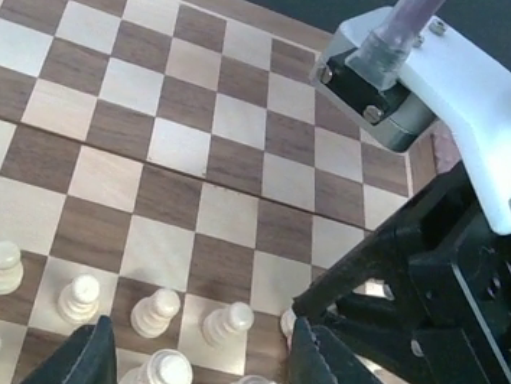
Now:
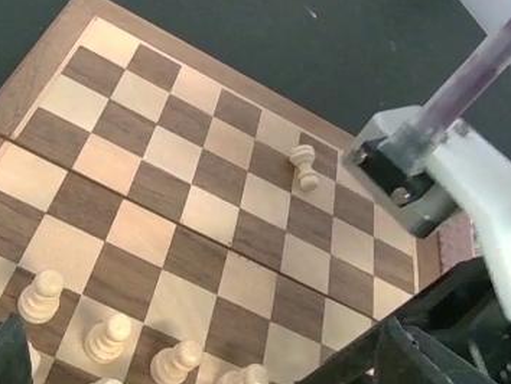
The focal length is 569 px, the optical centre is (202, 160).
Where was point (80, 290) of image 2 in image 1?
[46, 252]
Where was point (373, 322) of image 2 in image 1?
[365, 233]
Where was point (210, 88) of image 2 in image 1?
[166, 6]
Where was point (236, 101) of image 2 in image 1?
[197, 16]
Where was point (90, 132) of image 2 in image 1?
[36, 77]
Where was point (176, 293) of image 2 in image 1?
[151, 237]
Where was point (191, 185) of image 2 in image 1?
[155, 118]
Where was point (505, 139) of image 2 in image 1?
[501, 9]
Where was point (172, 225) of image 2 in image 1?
[139, 165]
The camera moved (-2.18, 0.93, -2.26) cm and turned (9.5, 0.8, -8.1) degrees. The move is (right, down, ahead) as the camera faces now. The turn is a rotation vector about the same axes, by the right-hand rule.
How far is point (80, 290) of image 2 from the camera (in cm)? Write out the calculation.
Match in image 1: (46, 252)
Lens distortion: small
Without the rotation = (46, 252) rotated by (-9.5, -0.8, 8.1) degrees = (12, 328)
Shift in x = 12 - 80 = -68 px
Pixels from centre = 12 - 202 = -190 px
Depth = (focal length * move right - pixels from centre * move ahead) / shift = (569 * (-2.18) - (-190) * (-2.26)) / (-68) = (-1240.42 - 429.4) / (-68) = -1669.82 / (-68) = 24.6 cm
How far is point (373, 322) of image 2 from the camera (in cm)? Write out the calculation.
Match in image 1: (365, 233)
Lens distortion: small
Without the rotation = (365, 233) rotated by (-9.5, -0.8, 8.1) degrees = (344, 354)
Shift in y = 354 - 322 = 32 px
Pixels from centre = 354 - 160 = 194 px
Depth = (focal length * move down - pixels from centre * move ahead) / shift = (569 * 0.93 - 194 * (-2.26)) / 32 = (529.17 - (-438.44)) / 32 = 967.61 / 32 = 30.2 cm
